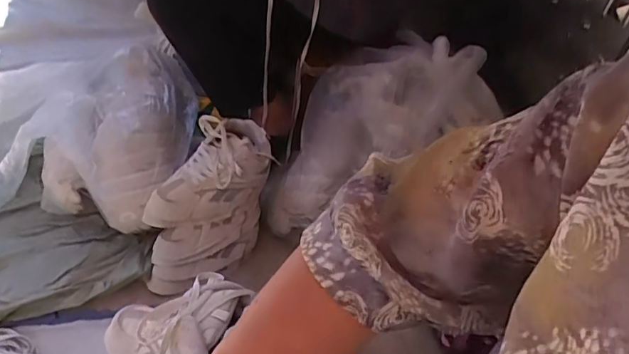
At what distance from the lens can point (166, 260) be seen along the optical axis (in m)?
0.955

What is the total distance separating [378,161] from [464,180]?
0.058 meters

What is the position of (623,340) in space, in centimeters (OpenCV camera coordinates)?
(10.2, 5.4, 17.6)

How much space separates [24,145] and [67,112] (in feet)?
0.340

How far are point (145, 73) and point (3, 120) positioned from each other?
333mm

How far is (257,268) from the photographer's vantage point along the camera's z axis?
41.33 inches

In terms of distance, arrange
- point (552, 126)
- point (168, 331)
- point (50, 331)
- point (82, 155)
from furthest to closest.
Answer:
point (82, 155) > point (50, 331) > point (168, 331) > point (552, 126)

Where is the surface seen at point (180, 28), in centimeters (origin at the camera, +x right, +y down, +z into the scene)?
(-27.7, -30.5, 106.7)

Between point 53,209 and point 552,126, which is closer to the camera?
point 552,126

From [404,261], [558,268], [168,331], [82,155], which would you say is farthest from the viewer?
[82,155]

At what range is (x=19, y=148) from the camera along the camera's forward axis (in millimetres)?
995

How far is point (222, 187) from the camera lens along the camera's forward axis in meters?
0.895

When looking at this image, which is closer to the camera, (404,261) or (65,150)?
(404,261)

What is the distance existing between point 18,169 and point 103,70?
0.275 meters

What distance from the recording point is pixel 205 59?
1.134m

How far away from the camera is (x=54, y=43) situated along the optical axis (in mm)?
1461

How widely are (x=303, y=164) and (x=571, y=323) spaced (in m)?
0.899

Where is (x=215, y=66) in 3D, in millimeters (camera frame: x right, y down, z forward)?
(-220, -245, 1151)

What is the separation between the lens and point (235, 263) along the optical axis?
1.011 meters

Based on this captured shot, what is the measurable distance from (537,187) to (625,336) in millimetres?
83

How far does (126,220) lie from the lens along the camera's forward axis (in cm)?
98.1

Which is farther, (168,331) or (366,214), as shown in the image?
(168,331)

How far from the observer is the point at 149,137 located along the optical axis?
104.8cm
